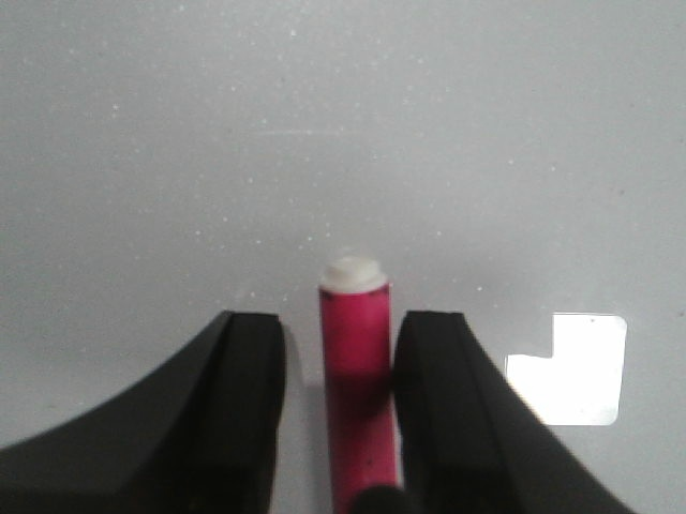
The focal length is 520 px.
the spot at pixel (621, 335) distance from viewpoint: 13 cm
the spot at pixel (611, 429) or the spot at pixel (418, 332) in front: the spot at pixel (418, 332)
the magenta pink marker @ (356, 354) camera depth: 11 cm
direct distance the spot at pixel (440, 193)–the magenta pink marker @ (356, 354): 4 cm
d(the spot at pixel (445, 201), the spot at pixel (611, 429)): 7 cm
real distance the spot at pixel (621, 335) to the spot at pixel (593, 267): 2 cm
deeper object, the spot at pixel (204, 412) vs the spot at pixel (445, 201): the spot at pixel (445, 201)
